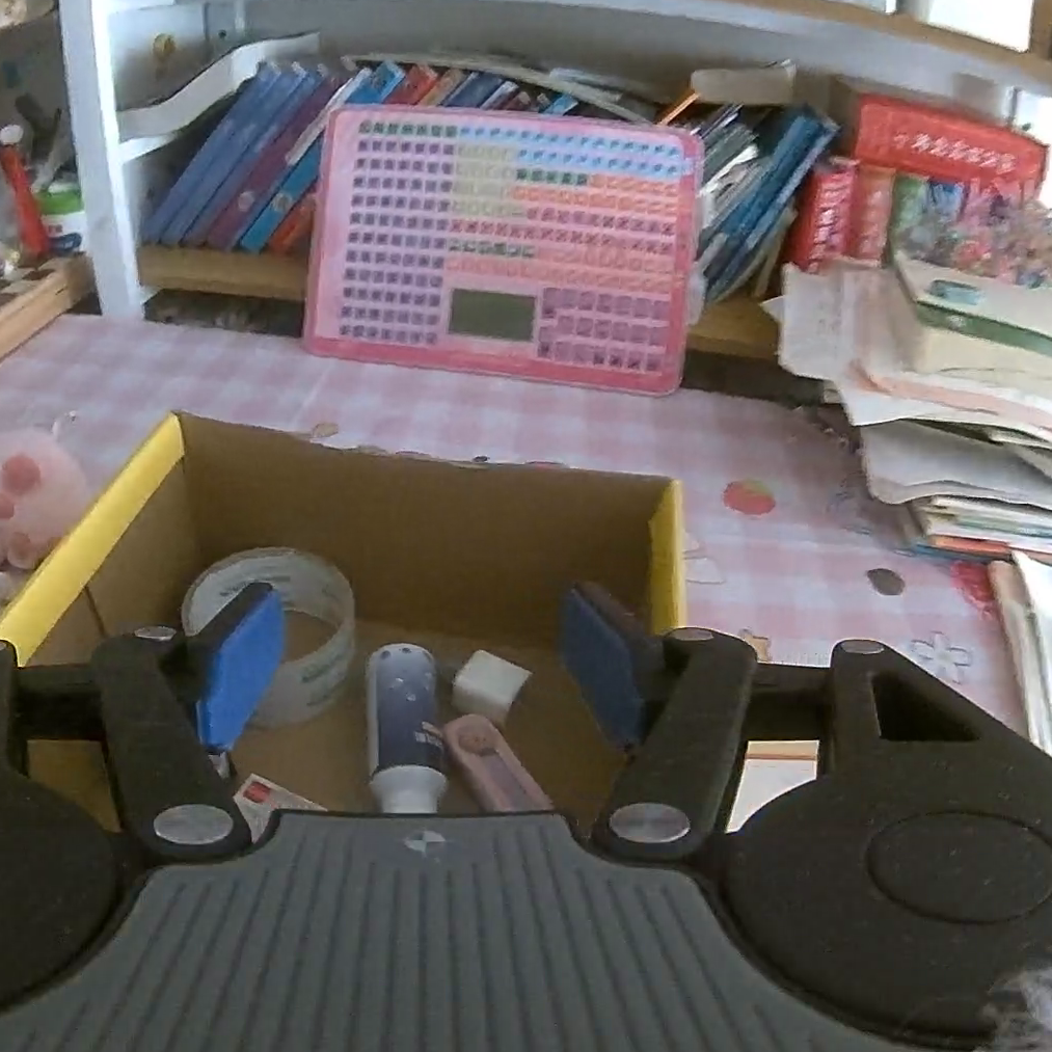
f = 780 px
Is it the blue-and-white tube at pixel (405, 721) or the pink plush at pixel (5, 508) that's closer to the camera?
blue-and-white tube
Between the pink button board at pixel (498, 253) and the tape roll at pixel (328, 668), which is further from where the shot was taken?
pink button board
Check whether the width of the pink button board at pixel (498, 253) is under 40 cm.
Yes
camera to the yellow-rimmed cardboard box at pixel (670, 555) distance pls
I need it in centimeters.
28.5
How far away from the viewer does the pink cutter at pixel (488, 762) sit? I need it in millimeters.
314
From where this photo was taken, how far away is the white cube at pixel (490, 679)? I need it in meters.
0.340
